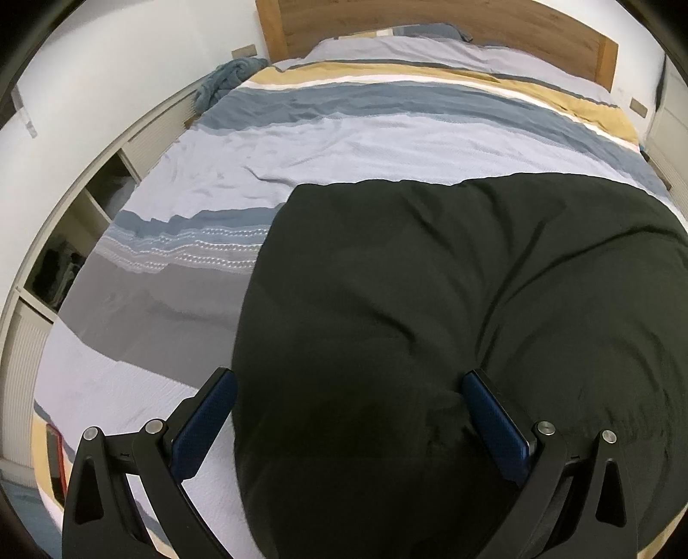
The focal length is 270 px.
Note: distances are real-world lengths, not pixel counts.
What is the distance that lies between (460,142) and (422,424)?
0.460 meters

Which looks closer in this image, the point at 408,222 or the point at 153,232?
the point at 408,222

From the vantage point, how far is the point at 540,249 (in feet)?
0.422

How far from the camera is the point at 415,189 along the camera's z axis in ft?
0.524

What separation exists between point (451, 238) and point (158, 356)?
301 mm

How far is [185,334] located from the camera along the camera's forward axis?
0.798 ft

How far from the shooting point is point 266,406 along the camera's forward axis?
0.104m

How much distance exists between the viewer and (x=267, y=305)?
13.7 cm

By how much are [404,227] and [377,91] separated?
63.8 centimetres

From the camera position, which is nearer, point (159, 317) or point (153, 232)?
point (159, 317)

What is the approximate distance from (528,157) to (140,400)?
0.680 metres

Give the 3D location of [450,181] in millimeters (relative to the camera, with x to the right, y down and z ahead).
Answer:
(140, -155, 326)

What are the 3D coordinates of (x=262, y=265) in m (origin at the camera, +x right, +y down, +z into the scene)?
(-0.054, -0.017, 0.157)

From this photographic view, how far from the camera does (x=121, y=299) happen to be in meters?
0.278

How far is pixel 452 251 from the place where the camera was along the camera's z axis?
0.133 metres

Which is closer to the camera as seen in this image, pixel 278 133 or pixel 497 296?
pixel 497 296

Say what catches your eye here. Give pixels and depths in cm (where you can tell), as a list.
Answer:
- blue cloth (228, 82): 86.3 cm
- wooden headboard (430, 16)
- large dark green garment (430, 309): 11.8 cm
- striped bed cover (352, 141): 40.2 cm

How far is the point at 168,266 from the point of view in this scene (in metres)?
0.295
